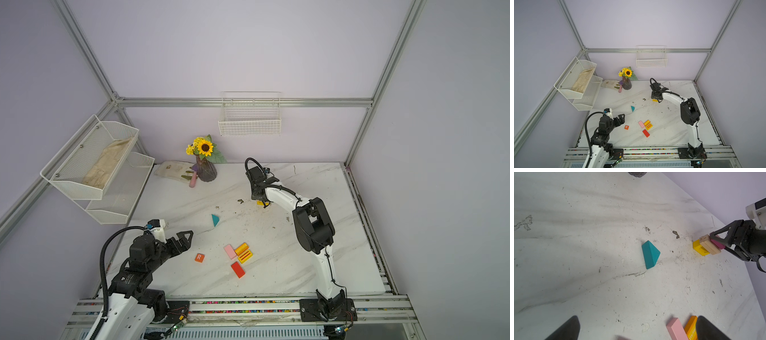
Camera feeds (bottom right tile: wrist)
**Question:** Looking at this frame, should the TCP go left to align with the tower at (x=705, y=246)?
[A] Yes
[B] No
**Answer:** B

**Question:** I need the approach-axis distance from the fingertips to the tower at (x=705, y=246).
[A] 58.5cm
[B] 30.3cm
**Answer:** B

